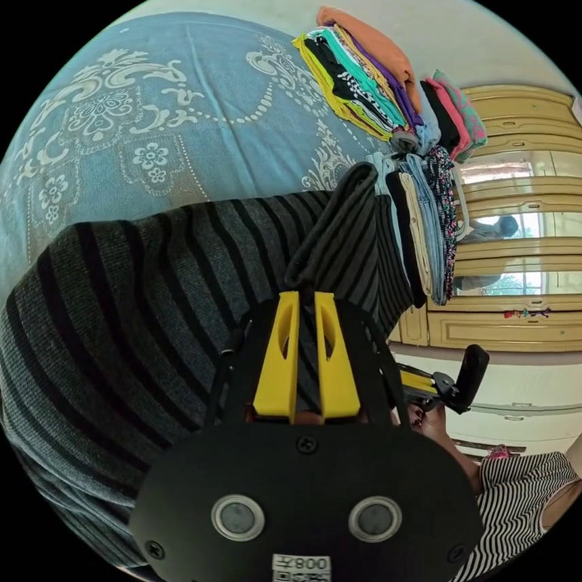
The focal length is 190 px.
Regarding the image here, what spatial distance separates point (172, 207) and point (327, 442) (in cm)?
26.1

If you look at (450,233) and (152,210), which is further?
(450,233)

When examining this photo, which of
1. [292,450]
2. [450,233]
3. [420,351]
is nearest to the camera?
[292,450]

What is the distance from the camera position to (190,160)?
20.5 cm

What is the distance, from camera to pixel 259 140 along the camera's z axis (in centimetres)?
27.0

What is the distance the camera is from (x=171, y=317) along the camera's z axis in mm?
141

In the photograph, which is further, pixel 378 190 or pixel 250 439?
pixel 378 190

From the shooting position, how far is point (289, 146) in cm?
31.1

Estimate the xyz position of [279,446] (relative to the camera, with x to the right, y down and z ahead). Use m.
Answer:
(-0.004, 0.046, 0.045)

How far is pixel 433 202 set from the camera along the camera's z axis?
0.410 metres

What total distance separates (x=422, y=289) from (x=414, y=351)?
1780 millimetres

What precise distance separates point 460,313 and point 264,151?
1.967m

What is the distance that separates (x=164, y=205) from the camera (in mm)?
189

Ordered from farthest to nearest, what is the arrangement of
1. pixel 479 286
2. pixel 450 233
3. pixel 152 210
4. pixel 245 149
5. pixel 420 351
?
pixel 420 351 → pixel 479 286 → pixel 450 233 → pixel 245 149 → pixel 152 210

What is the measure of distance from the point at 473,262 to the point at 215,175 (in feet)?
6.087

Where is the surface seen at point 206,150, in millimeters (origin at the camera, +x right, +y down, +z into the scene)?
(-125, -201, 217)

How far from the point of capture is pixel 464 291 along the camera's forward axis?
1284 mm

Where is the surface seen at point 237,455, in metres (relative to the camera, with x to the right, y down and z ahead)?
(-0.017, 0.048, 0.042)

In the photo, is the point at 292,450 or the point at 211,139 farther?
the point at 211,139

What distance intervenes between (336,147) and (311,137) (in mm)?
94

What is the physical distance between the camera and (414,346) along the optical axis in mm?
1890

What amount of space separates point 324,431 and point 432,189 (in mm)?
622

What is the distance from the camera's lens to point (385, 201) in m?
0.471
